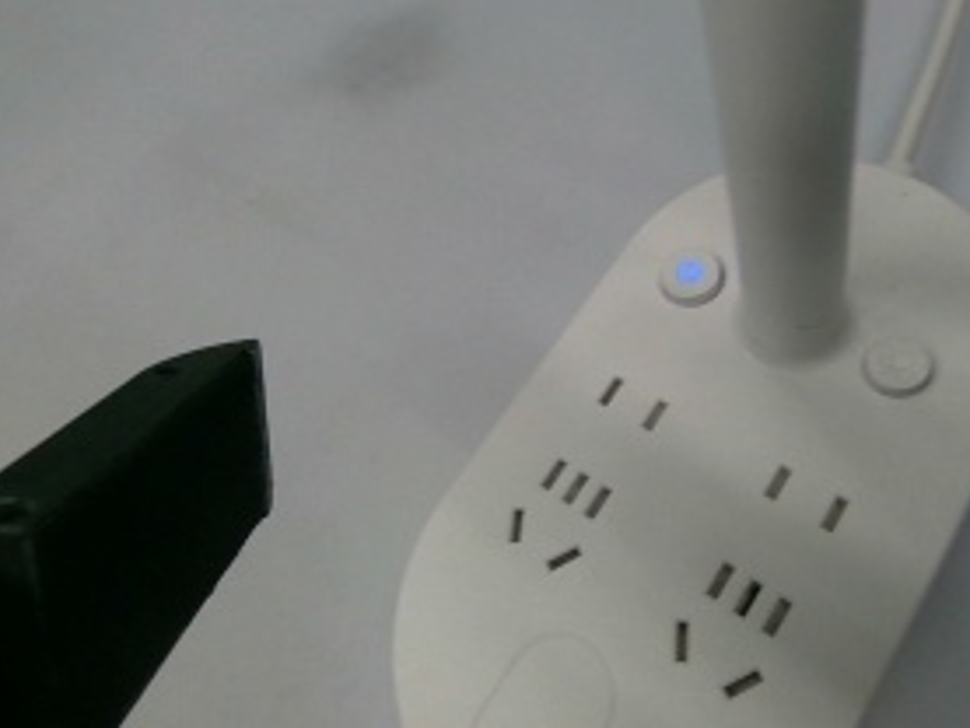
The true width of the plain round button @ (898, 365) is 1.4 cm.
The camera sees the lit blue button @ (691, 278) at a depth of 18.8 cm.
The distance of the lit blue button @ (691, 278) from the plain round button @ (898, 365) is about 5.1 cm.
